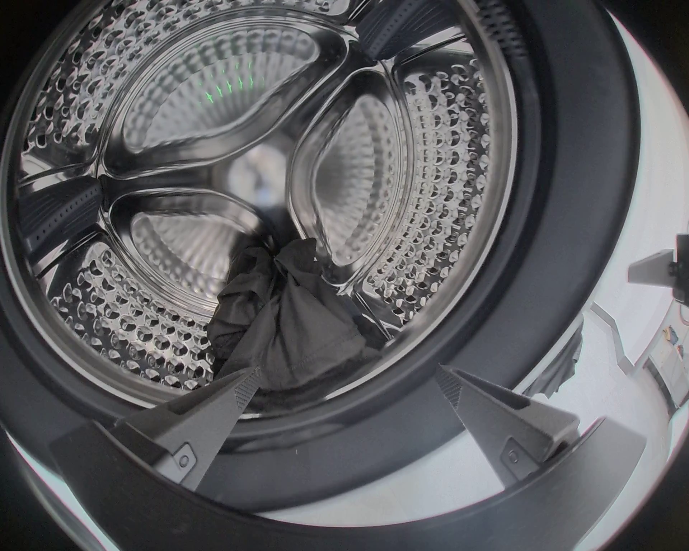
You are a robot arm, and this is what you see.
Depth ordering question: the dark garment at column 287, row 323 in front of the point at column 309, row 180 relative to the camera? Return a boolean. true
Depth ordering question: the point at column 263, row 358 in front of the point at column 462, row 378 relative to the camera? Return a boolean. false
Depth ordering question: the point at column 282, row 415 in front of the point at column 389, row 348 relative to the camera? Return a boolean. true
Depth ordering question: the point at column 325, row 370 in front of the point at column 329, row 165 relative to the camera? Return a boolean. true
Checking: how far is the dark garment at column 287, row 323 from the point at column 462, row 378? roughly 13.4 cm
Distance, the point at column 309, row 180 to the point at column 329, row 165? roughly 3.9 cm
